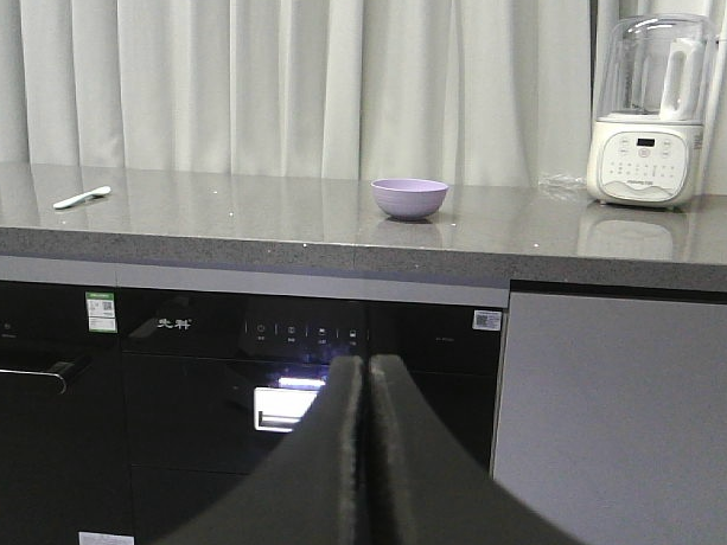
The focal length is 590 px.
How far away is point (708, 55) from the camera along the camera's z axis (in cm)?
113.7

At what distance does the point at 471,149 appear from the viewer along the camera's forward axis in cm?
142.5

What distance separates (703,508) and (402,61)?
1.065m

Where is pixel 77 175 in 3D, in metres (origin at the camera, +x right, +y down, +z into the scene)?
(-0.647, -0.220, 1.355)

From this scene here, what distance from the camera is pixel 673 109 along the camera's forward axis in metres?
1.130

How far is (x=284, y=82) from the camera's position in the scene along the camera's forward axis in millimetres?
1410

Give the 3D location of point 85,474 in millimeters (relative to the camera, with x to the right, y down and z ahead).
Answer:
(-465, 339, 1020)

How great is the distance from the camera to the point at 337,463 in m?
0.080

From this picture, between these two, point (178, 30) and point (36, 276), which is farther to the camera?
point (178, 30)

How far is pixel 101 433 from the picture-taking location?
993 mm

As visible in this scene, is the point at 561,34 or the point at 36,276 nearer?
the point at 36,276

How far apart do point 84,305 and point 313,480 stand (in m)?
0.950

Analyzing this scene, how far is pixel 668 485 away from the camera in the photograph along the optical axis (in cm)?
92.5

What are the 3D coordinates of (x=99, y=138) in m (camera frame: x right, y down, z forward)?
(-0.663, -0.339, 1.495)

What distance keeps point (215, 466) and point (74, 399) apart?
251 millimetres

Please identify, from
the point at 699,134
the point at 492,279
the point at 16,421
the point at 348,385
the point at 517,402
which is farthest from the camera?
the point at 699,134

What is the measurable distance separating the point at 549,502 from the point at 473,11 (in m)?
1.041

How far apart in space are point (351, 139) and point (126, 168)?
56.7cm

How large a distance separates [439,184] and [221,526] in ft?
3.311

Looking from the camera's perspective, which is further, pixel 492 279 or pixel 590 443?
pixel 590 443

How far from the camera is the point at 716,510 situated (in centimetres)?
93.0

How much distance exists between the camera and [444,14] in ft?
4.459

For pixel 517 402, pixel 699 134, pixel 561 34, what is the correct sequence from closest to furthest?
pixel 517 402 → pixel 699 134 → pixel 561 34
